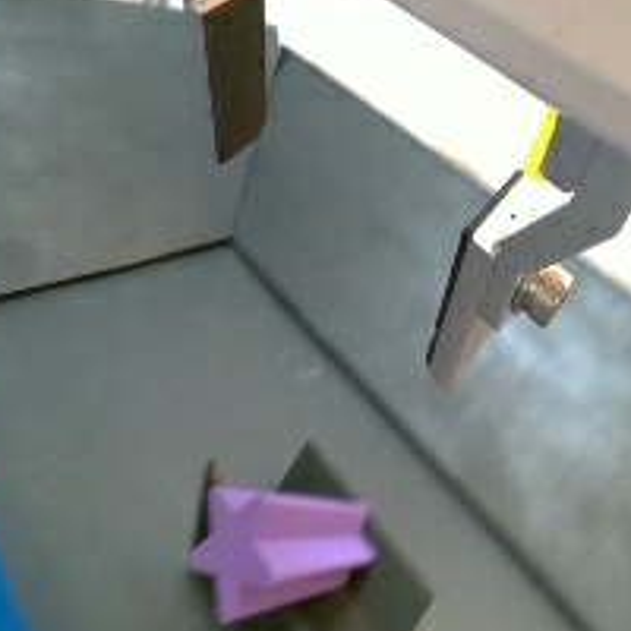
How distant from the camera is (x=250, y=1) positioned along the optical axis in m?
0.126

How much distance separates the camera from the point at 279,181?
1.956 ft

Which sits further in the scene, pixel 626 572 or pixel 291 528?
pixel 626 572

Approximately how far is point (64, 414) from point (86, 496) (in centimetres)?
6.2

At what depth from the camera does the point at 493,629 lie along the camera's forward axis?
0.360 m

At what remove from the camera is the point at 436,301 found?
1.617ft

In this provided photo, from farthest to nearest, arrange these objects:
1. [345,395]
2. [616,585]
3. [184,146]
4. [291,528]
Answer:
[184,146], [345,395], [616,585], [291,528]

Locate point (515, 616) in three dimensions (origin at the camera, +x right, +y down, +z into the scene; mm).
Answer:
(152, 172, 373)

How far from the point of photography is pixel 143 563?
31.1cm

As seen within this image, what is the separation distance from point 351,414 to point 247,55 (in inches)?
14.23

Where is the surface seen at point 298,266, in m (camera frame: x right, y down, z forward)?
(-0.020, -0.040, 0.551)

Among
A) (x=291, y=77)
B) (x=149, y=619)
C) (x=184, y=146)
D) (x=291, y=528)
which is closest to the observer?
(x=291, y=528)

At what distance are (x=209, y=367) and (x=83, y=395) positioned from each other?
0.110 m

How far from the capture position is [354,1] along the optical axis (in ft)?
2.122

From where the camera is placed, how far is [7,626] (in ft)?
0.715

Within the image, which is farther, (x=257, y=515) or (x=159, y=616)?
(x=159, y=616)

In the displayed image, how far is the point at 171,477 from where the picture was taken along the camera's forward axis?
1.178 feet

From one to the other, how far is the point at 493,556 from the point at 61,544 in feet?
1.070

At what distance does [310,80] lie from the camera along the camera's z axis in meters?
0.632

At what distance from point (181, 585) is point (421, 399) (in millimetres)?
252

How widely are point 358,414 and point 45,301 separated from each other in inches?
11.72

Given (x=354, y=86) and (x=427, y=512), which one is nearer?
(x=427, y=512)

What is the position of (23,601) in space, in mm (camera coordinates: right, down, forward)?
(-168, 124, 274)
